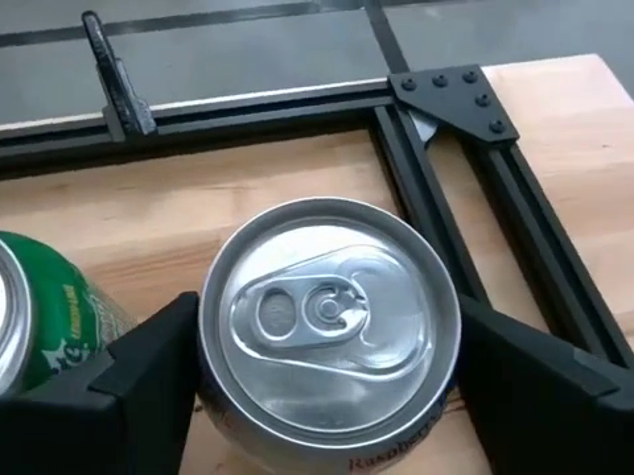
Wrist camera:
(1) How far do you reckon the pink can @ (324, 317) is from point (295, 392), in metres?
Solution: 0.016 m
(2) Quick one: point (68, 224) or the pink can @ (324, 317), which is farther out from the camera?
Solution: Point (68, 224), I'd say.
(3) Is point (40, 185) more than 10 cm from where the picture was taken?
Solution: yes
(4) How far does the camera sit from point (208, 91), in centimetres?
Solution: About 143.2 cm.
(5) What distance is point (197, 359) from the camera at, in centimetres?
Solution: It's roughly 8.9 cm from the lens.
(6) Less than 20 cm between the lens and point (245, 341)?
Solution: yes
